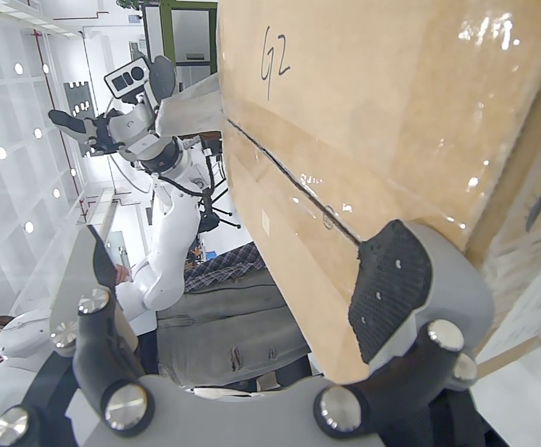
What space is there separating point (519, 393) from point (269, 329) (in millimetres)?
685

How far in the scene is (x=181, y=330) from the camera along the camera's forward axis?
0.862m

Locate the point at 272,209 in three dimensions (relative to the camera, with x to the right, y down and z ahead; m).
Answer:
(0.000, -0.011, 0.231)

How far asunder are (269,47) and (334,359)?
197 mm

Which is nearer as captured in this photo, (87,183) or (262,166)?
(262,166)

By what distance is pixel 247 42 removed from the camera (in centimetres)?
20.6

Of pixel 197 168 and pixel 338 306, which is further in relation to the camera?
pixel 197 168

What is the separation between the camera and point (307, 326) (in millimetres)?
210

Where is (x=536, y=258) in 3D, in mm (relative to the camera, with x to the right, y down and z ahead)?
(84, 11, 91)

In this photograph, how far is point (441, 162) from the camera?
79 millimetres

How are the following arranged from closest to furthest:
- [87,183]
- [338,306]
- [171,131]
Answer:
[338,306], [171,131], [87,183]

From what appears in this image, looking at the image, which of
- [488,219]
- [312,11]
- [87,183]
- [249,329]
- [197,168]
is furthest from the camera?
[87,183]

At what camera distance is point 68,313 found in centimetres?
7.8

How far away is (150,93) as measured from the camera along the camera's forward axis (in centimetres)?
30.9

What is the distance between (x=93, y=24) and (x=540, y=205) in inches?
306.29

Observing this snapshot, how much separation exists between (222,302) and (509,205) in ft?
2.988

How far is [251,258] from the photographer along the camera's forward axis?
3.301 ft

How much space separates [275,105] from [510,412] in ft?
1.052

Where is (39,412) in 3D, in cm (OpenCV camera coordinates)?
(-5.3, 4.4, 5.9)

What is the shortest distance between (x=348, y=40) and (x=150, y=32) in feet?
6.588

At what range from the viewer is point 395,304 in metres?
0.080

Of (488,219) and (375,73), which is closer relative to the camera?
(488,219)

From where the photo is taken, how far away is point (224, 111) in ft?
1.065
